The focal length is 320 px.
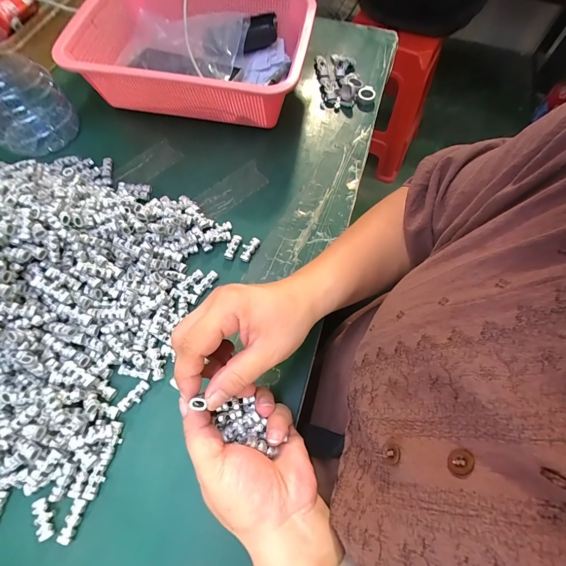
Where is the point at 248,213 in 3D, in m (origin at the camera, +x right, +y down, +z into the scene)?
(-0.041, -0.085, 0.386)

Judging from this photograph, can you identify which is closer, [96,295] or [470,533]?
[470,533]

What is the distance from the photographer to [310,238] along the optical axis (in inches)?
14.66

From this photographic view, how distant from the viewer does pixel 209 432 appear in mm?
216

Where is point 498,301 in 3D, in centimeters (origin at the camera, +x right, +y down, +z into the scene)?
(12.2, 1.0, 17.3)

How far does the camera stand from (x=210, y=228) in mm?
372

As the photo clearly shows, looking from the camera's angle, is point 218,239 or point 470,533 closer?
point 470,533

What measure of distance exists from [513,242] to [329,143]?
0.310m

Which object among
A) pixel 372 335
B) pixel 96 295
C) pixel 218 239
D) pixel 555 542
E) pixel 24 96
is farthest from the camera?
pixel 24 96

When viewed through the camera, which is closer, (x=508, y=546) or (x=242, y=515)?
(x=508, y=546)

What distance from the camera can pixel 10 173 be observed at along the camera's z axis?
0.392 metres

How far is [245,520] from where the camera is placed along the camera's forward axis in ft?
0.626

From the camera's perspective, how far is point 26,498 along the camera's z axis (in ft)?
0.894

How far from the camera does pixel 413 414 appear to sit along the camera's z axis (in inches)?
7.54

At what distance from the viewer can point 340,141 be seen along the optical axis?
0.428 meters

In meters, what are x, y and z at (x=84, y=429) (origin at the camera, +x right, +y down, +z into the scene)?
(-0.171, 0.126, 0.281)

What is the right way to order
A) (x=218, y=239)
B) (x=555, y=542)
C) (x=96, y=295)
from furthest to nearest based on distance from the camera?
(x=218, y=239), (x=96, y=295), (x=555, y=542)

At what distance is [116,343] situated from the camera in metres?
0.306

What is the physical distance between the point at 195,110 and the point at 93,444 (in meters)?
0.397

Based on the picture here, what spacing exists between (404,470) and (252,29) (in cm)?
57.6

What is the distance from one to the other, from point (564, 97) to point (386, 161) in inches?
34.60

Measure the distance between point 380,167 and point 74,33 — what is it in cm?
111.6

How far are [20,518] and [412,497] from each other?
31.0 centimetres
